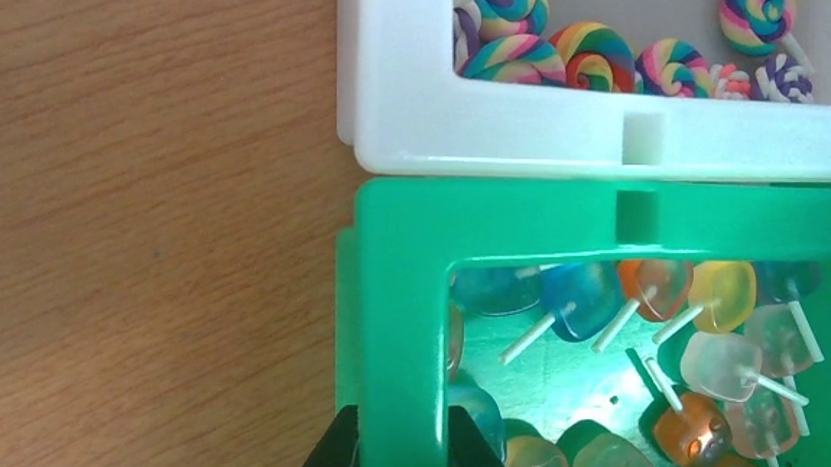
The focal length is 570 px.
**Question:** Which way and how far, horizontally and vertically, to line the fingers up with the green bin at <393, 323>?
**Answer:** left by 0.001 metres, up by 0.033 metres

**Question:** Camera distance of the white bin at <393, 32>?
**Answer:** 0.067 metres

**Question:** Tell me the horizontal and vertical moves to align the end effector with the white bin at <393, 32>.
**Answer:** left by 0.002 metres, up by 0.065 metres

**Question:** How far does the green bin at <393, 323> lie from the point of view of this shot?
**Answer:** 0.069 metres

